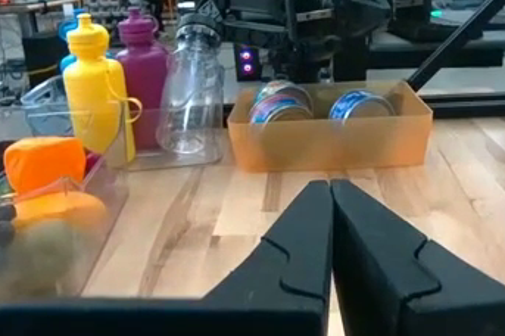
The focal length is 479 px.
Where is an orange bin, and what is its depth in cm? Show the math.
Pixel: (326, 139)
Opposite edges: (229, 131), (434, 124)
Size in pixels = √((434 - 229)² + (131 - 124)²) = 205 px
Real size ≈ 24.8 cm
Depth = focal length · real size / size in pixels = 479 · 24.8 / 205 = 57.9 cm
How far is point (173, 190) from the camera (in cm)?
56.4
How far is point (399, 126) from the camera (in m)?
0.58
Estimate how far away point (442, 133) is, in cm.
69.6
